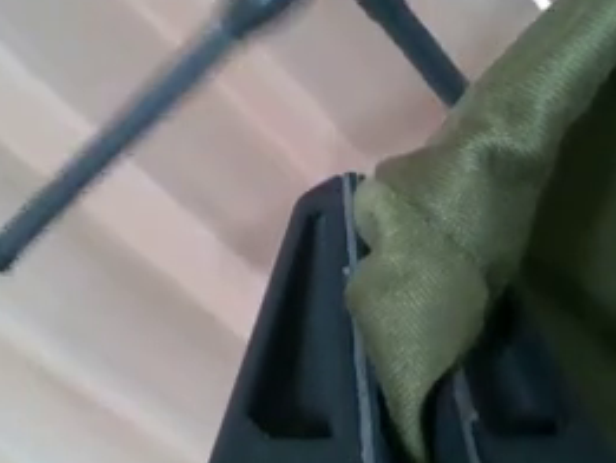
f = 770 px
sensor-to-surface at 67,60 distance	26.4 inches.
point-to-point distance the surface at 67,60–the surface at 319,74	8.7 inches.
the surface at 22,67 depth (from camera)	26.0 inches.
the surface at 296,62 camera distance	26.9 inches.
